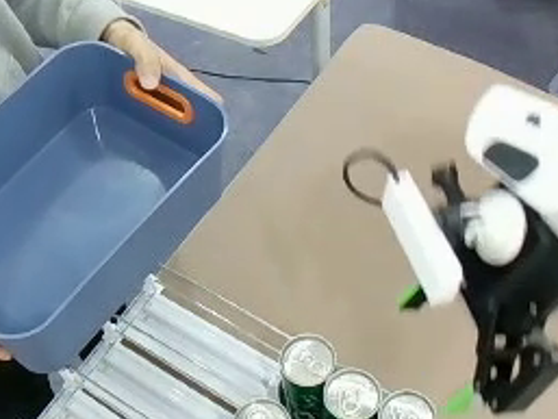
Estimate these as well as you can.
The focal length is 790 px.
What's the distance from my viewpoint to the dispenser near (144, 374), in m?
approximately 0.836 meters
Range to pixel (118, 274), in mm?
approximately 639 millimeters
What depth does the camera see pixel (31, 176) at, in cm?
approximately 74.5 centimeters
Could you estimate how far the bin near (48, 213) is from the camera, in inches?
approximately 28.9 inches
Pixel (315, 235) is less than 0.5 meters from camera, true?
no
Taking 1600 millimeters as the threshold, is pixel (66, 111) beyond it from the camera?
no
